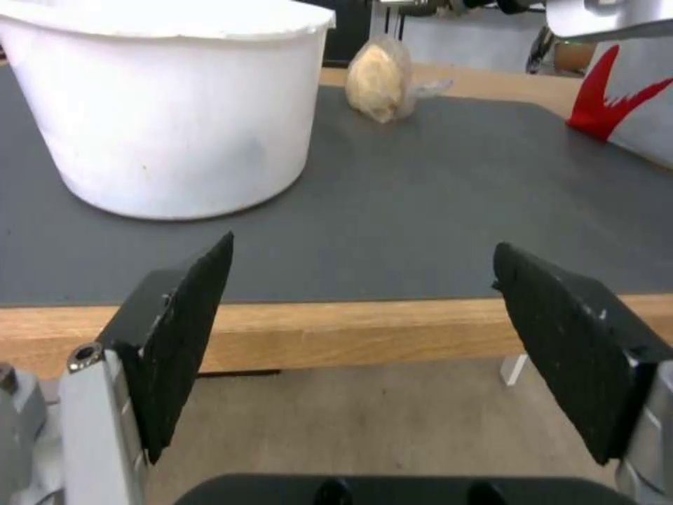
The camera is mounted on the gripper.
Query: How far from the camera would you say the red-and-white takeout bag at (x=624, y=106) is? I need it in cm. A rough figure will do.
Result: It's roughly 41 centimetres from the lens.
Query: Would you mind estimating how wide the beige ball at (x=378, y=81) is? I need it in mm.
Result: My estimate is 89 millimetres.
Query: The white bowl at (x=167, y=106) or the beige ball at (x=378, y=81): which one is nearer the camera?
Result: The white bowl is in front.
